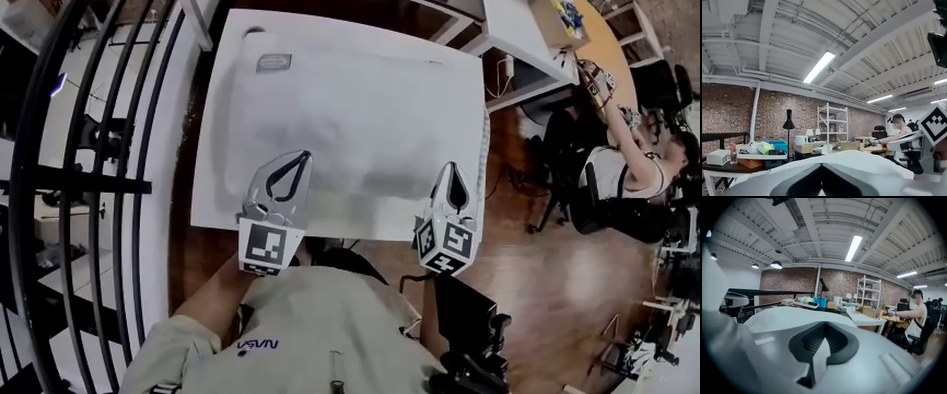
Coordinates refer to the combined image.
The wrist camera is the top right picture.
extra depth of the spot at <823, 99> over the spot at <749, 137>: 6.1 ft
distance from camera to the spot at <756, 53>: 6.7 ft
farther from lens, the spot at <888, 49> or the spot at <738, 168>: the spot at <888, 49>
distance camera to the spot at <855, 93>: 12.9 ft
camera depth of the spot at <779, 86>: 9.6 ft
